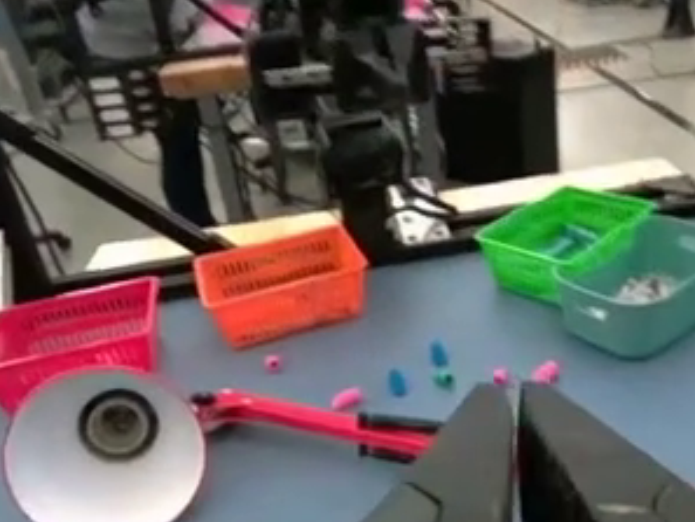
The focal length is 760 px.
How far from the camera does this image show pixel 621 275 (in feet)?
2.241

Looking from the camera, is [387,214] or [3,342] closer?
[3,342]

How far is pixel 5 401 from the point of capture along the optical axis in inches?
26.14

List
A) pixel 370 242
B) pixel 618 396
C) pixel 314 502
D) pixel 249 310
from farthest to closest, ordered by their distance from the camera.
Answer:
pixel 370 242, pixel 249 310, pixel 618 396, pixel 314 502

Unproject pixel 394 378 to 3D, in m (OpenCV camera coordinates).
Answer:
(0.039, 0.095, 0.614)

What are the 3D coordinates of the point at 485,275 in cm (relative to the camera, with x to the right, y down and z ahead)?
(14.3, 1.4, 76.8)

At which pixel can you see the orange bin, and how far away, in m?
(284, 291), 0.695 m

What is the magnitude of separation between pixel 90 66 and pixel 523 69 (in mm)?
1363

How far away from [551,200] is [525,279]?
0.403ft

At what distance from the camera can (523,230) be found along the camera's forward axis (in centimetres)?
75.6

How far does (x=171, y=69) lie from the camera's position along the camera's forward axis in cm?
208.9

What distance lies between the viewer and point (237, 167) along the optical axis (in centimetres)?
212.4

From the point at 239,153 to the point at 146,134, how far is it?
0.938ft

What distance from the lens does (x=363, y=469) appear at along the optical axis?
1.758 feet

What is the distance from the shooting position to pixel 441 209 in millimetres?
841

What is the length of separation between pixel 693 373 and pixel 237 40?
1799mm

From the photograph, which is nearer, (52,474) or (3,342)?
(52,474)

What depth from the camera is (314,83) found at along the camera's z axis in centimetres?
58.5
